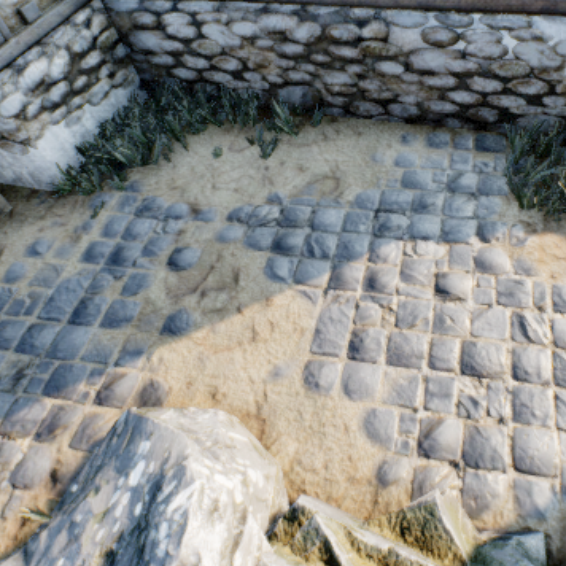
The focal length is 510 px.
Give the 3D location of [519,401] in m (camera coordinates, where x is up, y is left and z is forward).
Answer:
(-0.67, -1.36, 2.83)

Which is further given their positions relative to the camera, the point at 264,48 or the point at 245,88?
the point at 245,88

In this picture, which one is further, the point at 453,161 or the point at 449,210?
the point at 453,161

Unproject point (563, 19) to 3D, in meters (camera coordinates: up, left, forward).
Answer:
(1.90, -2.02, 3.17)

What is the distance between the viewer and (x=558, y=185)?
339cm

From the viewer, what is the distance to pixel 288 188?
4.21m

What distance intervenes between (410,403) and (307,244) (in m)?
1.42

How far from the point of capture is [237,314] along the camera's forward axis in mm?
3628

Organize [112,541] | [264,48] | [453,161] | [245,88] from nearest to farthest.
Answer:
[112,541]
[453,161]
[264,48]
[245,88]

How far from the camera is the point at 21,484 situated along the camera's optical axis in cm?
333

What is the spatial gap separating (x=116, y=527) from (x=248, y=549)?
2.11 feet

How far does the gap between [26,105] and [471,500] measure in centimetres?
419

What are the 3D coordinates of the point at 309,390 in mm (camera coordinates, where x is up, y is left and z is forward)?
(-622, -186, 3194)

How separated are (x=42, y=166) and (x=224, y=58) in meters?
1.79

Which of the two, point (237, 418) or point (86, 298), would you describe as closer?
point (237, 418)

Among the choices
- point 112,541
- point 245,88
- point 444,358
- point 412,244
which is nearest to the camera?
point 112,541

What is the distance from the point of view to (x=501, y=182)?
374 cm

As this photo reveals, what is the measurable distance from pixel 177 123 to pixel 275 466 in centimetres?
315

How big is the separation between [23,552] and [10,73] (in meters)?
3.26

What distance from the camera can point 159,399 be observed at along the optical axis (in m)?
3.41

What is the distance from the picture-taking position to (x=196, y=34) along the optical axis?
4.47 meters

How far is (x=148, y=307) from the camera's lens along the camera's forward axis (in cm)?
384

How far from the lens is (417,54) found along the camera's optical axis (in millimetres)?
3758
